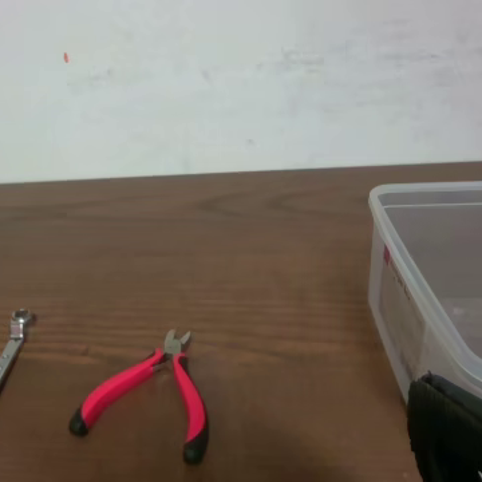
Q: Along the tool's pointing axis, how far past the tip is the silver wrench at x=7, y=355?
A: It's 18.7 centimetres.
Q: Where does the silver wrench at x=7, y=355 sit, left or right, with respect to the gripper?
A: The answer is left.
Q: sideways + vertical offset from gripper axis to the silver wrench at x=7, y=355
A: It's 14.6 centimetres to the left and 15.1 centimetres down.
